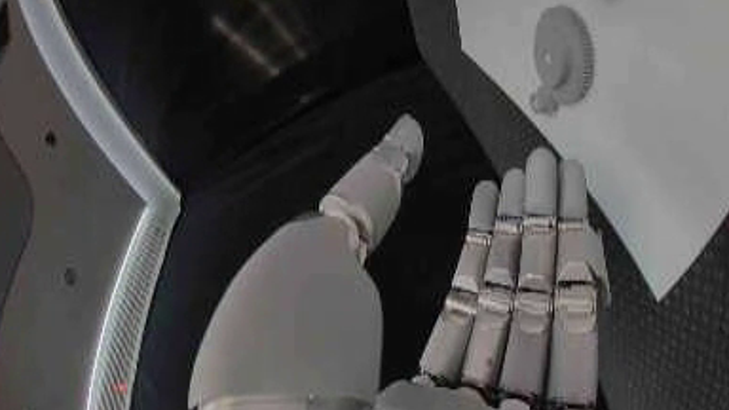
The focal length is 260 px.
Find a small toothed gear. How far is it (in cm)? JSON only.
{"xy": [562, 46], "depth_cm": 14.5}
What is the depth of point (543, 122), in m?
0.232
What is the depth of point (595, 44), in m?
0.127
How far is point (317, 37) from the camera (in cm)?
109.6
